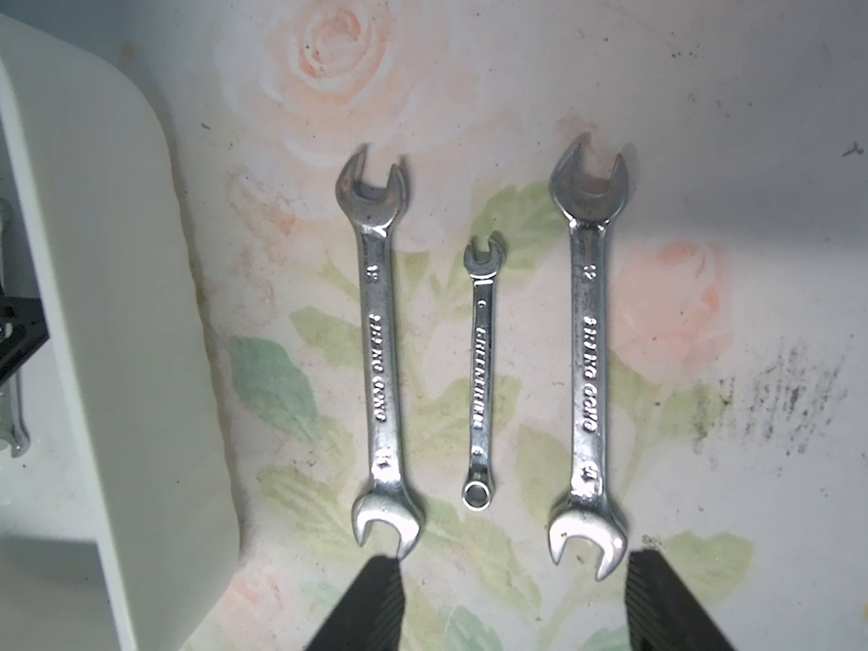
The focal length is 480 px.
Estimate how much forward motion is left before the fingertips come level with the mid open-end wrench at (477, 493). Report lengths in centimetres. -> 7.7
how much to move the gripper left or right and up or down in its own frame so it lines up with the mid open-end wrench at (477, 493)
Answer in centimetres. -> left 0.9 and down 6.5
